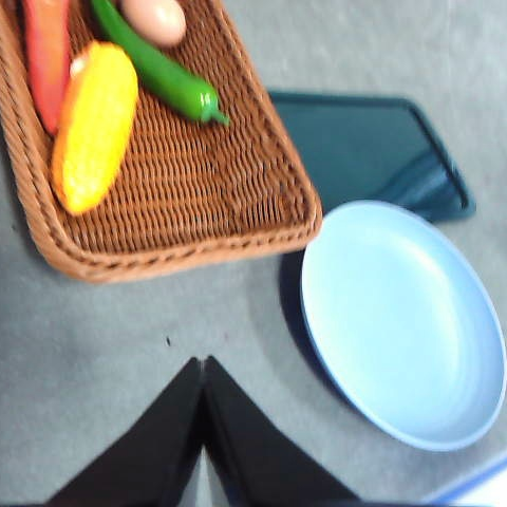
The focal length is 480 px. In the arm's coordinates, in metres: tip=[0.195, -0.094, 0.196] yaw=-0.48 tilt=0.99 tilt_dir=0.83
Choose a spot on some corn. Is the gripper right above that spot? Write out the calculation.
Corn: pixel (93, 126)
Where the gripper would land: (89, 478)
Error right in the picture ~ -0.034 m
Error up in the picture ~ 0.191 m
Picture right, in the arm's axes = (cos(yaw), sin(yaw)) = (cos(-0.48), sin(-0.48)) = (0.887, -0.462)
Picture up, in the arm's axes = (-sin(yaw), cos(yaw)) = (0.462, 0.887)
Move = error right * picture right + error up * picture up = -0.034 * (0.887, -0.462) + 0.191 * (0.462, 0.887) = (0.058, 0.185) m
Goal = tip + move = (0.195, -0.094) + (0.058, 0.185) = (0.253, 0.091) m
Distance to move = sqrt(0.058**2 + 0.185**2) = 0.194 m
Lined up (within 0.02 m)? 0.194 >= 0.02, so no
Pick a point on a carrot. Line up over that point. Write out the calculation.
Carrot: pixel (47, 54)
Where the gripper would land: (89, 478)
Error right in the picture ~ -0.072 m
Error up in the picture ~ 0.255 m
Picture right, in the arm's axes = (cos(yaw), sin(yaw)) = (cos(-0.48), sin(-0.48)) = (0.887, -0.462)
Picture up, in the arm's axes = (-sin(yaw), cos(yaw)) = (0.462, 0.887)
Move = error right * picture right + error up * picture up = -0.072 * (0.887, -0.462) + 0.255 * (0.462, 0.887) = (0.054, 0.259) m
Goal = tip + move = (0.195, -0.094) + (0.054, 0.259) = (0.249, 0.165) m
Distance to move = sqrt(0.054**2 + 0.259**2) = 0.265 m
Lined up to begin with (within 0.02 m)? 0.265 >= 0.02, so no
